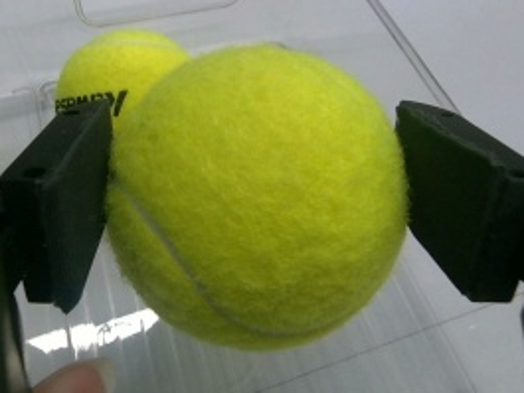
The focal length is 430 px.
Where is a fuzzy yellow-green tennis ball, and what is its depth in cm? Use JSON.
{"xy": [256, 192], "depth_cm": 8.2}
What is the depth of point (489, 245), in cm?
7.9
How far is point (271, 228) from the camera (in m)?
0.08
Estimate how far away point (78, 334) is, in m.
0.16
